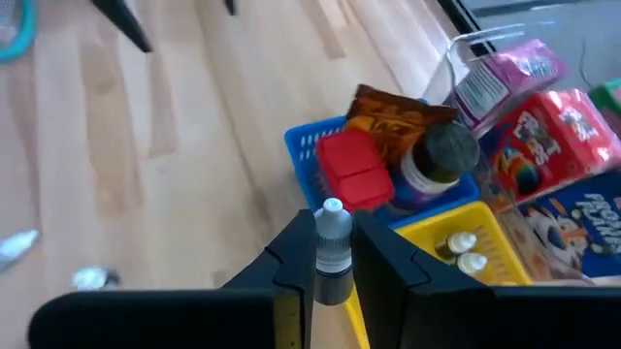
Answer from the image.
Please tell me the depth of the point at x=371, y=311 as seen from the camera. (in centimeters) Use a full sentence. Relative to the camera, the point at x=371, y=311 sits at a depth of 8.2 cm.
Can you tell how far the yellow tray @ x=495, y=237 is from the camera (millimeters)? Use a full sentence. The camera sees the yellow tray @ x=495, y=237 at a depth of 271 mm.
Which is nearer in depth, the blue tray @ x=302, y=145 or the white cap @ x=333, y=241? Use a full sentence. Between the blue tray @ x=302, y=145 and the white cap @ x=333, y=241, the one closer to the camera is the white cap.
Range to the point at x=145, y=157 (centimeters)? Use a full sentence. The distance between the lens and the point at x=145, y=157 is 31.9 cm.
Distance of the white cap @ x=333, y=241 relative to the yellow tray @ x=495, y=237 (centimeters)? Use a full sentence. The actual distance between the yellow tray @ x=495, y=237 and the white cap @ x=333, y=241 is close to 23.3 cm.
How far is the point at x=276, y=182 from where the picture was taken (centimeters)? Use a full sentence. The point at x=276, y=182 is at a depth of 32.5 cm.
